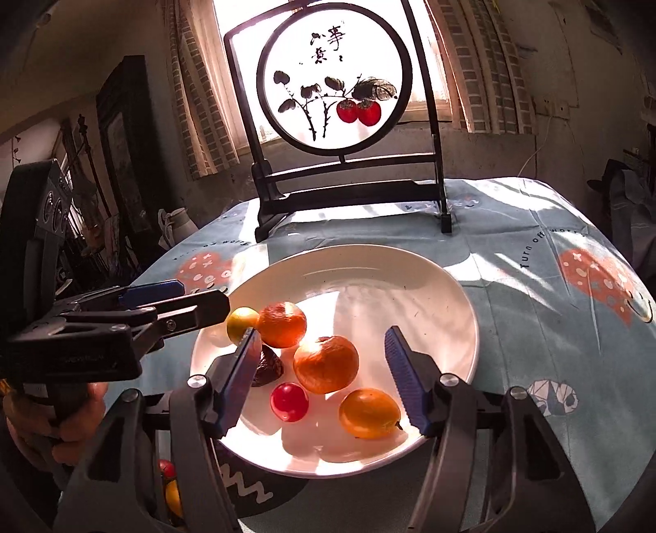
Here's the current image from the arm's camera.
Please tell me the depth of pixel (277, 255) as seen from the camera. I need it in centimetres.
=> 39.9
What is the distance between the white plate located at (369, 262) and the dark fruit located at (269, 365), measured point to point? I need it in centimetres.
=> 16.4
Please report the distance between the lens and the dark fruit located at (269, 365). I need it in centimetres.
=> 19.0
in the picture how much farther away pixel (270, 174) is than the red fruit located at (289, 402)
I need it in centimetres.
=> 33.4
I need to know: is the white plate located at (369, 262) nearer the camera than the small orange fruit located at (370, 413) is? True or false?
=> False.
